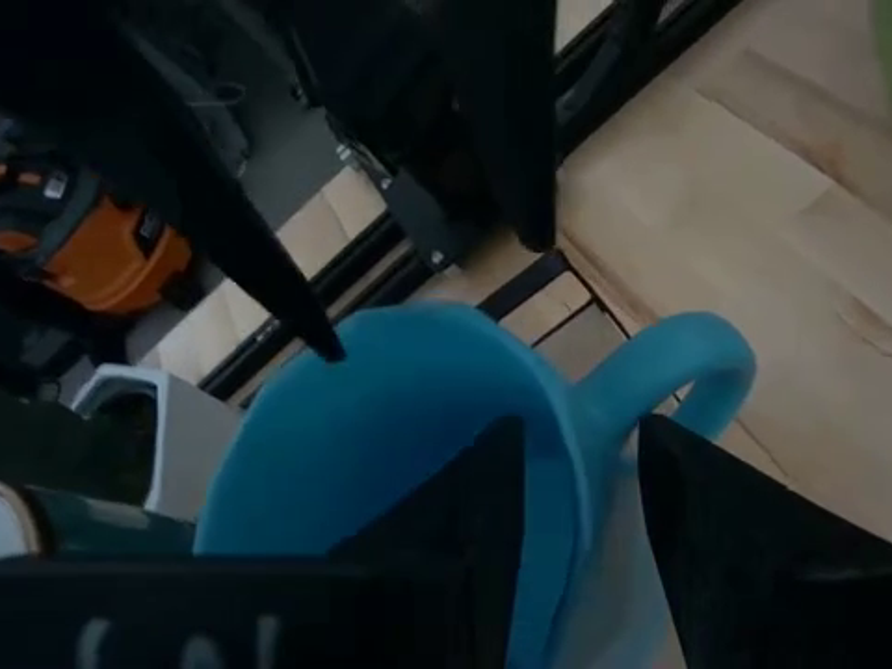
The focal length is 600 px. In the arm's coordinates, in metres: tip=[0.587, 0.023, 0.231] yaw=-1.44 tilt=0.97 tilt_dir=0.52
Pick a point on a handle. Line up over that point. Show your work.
Handle: at (701, 363)
Spot straight below the gripper: (592, 444)
Error right in the image ~ 0.020 m
Error up in the image ~ 0.015 m
Image right, in the arm's axes = (cos(yaw), sin(yaw)) = (cos(-1.44), sin(-1.44)) = (0.130, -0.991)
Image up, in the arm's axes = (-sin(yaw), cos(yaw)) = (0.991, 0.130)
Move = error right * image right + error up * image up = 0.020 * (0.130, -0.991) + 0.015 * (0.991, 0.130) = (0.017, -0.018) m
Goal = tip + move = (0.587, 0.023) + (0.017, -0.018) = (0.604, 0.005) m
Length of the move = sqrt(0.017**2 + (-0.018)**2) = 0.025 m
Lined up already (within 0.02 m)? 0.025 >= 0.02, so no
